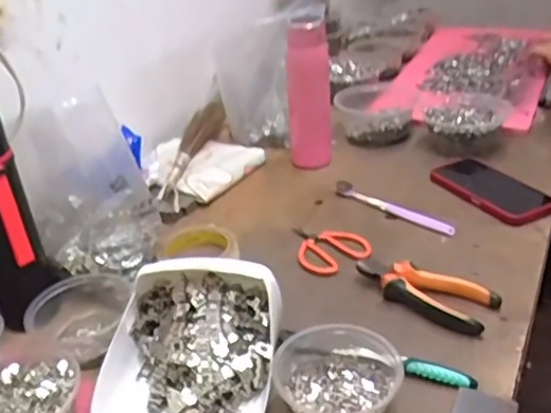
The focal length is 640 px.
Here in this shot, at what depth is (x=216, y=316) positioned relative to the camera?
0.585m

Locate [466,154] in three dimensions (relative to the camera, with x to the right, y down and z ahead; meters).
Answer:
(0.283, -0.078, 0.945)

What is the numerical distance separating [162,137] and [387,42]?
676mm

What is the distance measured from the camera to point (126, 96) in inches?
37.58

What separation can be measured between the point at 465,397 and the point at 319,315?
7.63 inches

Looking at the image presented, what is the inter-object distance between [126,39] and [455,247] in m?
0.575

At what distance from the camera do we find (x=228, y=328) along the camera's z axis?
0.577 m

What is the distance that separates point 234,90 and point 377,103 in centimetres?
25.8

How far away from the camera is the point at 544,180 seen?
947 millimetres

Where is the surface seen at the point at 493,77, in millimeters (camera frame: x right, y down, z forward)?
(414, -245, 1217)

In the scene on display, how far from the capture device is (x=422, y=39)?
1.457m

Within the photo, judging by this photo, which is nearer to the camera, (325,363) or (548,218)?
(325,363)

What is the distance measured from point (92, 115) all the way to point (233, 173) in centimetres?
29.1

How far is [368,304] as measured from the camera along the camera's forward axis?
2.262ft

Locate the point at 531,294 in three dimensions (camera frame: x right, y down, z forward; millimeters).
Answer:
(269, 93, 674)

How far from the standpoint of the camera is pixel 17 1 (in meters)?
0.795

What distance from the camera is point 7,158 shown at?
1.997ft

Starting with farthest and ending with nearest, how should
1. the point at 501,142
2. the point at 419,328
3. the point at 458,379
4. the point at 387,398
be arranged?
the point at 501,142 > the point at 419,328 > the point at 458,379 > the point at 387,398

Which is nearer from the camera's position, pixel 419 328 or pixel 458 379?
pixel 458 379

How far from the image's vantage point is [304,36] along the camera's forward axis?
88.6 cm

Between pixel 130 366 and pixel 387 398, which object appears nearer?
pixel 387 398

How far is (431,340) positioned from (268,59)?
0.573m

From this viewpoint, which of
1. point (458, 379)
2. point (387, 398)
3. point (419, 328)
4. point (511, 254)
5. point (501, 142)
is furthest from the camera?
point (501, 142)
